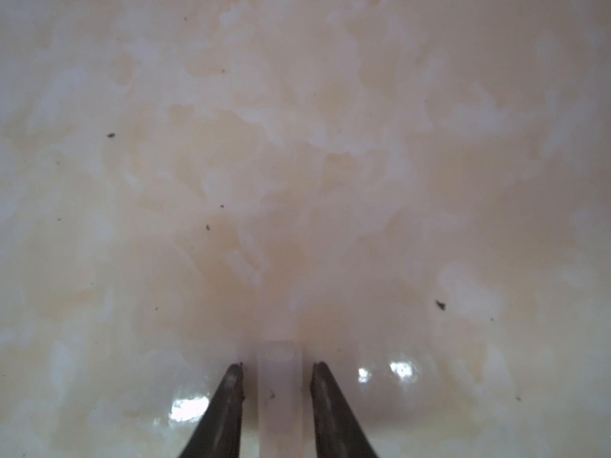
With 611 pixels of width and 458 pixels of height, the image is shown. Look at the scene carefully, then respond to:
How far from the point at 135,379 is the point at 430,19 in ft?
0.526

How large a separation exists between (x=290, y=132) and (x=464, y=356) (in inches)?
3.87

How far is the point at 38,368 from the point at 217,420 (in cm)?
8.3

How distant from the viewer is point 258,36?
0.091 metres

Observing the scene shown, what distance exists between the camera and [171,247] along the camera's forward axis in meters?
0.092

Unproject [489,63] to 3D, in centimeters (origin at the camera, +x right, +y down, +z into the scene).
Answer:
(6.2, -5.3, 9.8)

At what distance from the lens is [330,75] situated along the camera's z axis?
94mm

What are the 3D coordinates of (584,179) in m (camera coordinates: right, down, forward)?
(0.095, -0.016, 0.103)

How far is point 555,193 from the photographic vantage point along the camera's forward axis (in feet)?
0.337

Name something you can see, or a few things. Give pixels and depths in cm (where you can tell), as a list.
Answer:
- table (105, 155): 8.8 cm
- clear cap (278, 396)

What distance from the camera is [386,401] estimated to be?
4.01 inches

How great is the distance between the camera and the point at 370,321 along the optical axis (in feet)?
0.327

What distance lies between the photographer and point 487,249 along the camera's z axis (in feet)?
0.334

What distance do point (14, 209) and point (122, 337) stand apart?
6.0cm

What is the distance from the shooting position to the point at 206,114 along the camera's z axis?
3.57 inches
